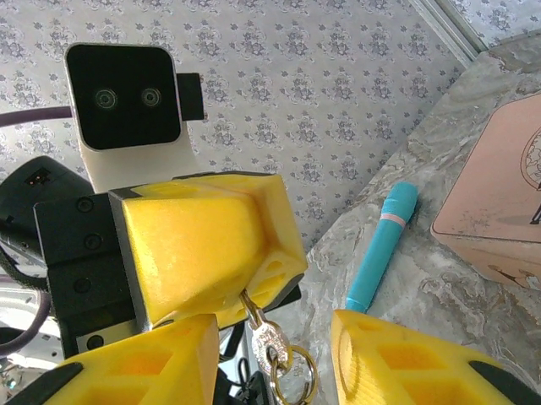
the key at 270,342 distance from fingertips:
0.8 cm
